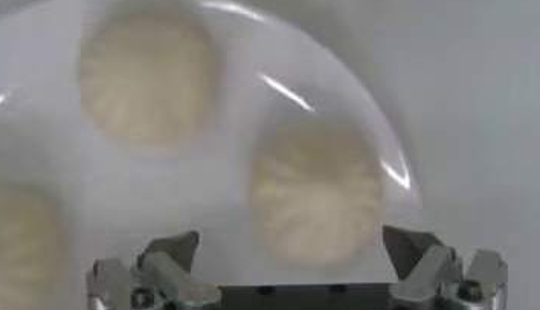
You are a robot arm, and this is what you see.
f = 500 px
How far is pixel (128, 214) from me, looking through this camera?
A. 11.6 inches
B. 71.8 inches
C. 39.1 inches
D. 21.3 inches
A. 11.6 inches
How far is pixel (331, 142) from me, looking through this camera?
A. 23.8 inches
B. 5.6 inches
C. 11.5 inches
C. 11.5 inches
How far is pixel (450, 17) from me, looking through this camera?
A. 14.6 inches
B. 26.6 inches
A. 14.6 inches
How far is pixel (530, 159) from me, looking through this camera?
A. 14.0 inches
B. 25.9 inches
A. 14.0 inches
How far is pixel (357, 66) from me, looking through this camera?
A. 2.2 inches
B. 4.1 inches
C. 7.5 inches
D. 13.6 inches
D. 13.6 inches
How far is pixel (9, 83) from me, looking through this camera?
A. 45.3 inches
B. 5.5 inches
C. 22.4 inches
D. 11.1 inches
D. 11.1 inches
